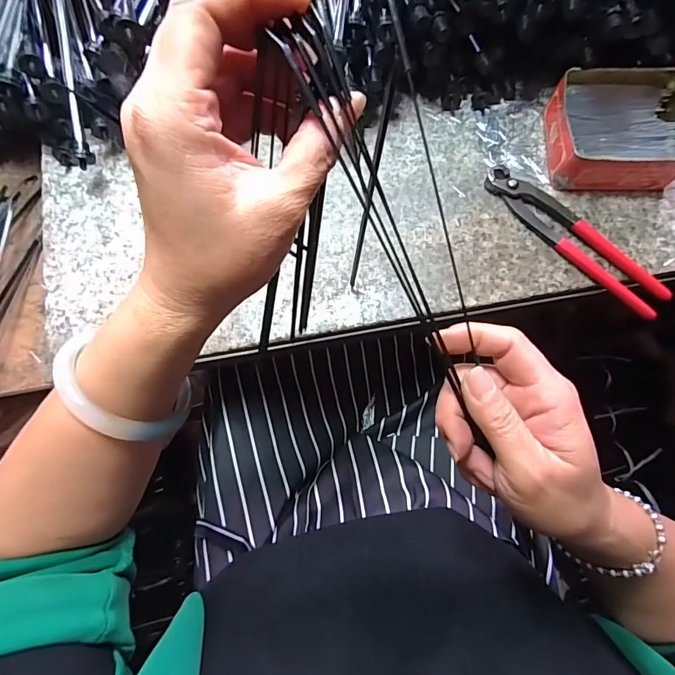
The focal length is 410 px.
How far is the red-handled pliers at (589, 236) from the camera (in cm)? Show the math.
Edge pixels: (488, 175), (656, 313)
Actual size across the view ≈ 20.3 cm
Size in the image = √((656 − 488)² + (313 − 175)²) = 217 px
Depth = focal length × actual size ÷ size in the image = 410 × 20.3 ÷ 217 = 38.4 cm
